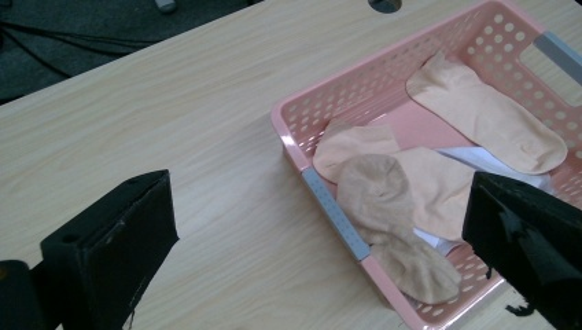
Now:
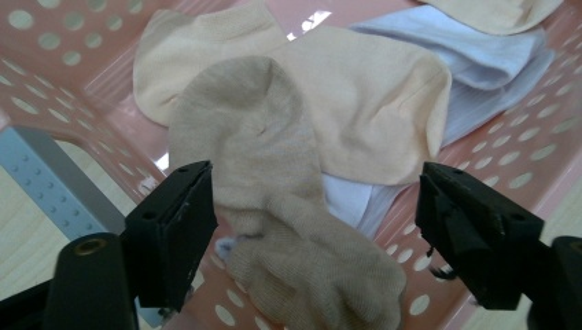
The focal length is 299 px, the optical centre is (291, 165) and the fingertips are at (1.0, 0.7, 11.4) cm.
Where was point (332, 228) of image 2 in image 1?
[427, 245]
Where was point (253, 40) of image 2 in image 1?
[380, 144]
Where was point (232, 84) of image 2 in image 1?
[373, 167]
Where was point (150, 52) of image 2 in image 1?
[328, 139]
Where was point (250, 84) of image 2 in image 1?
[382, 169]
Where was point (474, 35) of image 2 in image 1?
[507, 169]
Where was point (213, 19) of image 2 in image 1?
[361, 129]
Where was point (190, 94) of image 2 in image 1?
[350, 166]
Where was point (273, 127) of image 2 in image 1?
[389, 193]
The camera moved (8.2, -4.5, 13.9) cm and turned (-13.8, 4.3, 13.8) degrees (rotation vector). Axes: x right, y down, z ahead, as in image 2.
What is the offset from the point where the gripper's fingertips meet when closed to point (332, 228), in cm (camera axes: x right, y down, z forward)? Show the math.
In image 1: (427, 245)
Lens distortion: small
With the camera's turn undone = (427, 245) rotated by (13.8, -4.3, -13.8) degrees = (404, 141)
Disparity in y = 141 - 228 = -87 px
Pixels from centre = 141 - 165 = -24 px
Depth = (focal length × move down - pixels from centre × move ahead) / disparity = (299 × (-4.5) - (-24) × 13.9) / (-87) = (-1345.5 - (-333.6)) / (-87) = -1011.9 / (-87) = 11.6 cm
Right of the camera = (x - centre x) × depth / focal length = (332 - 291) × 11.6 / 299 = 1.6 cm
Down from the camera = (y - centre y) × depth / focal length = (228 - 165) × 11.6 / 299 = 2.4 cm
From the fingertips = (right, down, depth) - fingertips = (1.6, 2.4, 11.6) - (1.0, 0.7, 11.4) = (0.6, 1.7, 0.2) cm
Is that point where the fingertips would close? maybe
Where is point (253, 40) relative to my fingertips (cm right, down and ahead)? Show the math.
In image 1: (380, 144)
Lens distortion: small
With the camera's turn undone = (380, 144) rotated by (13.8, -4.3, -13.8) degrees = (344, 52)
Disparity in x = 344 - 253 = 91 px
Pixels from centre = 344 - 291 = 53 px
Depth = (focal length × move right - pixels from centre × move ahead) / disparity = (299 × 8.2 - 53 × 13.9) / 91 = (2451.8 - 736.7) / 91 = 1715.1 / 91 = 18.8 cm
Right of the camera = (x - centre x) × depth / focal length = (253 - 291) × 18.8 / 299 = -2.4 cm
Down from the camera = (y - centre y) × depth / focal length = (40 - 165) × 18.8 / 299 = -7.9 cm
From the fingertips = (right, down, depth) - fingertips = (-2.4, -7.9, 18.8) - (1.0, 0.7, 11.4) = (-3.4, -8.6, 7.4) cm
Is that point where the fingertips would close? no
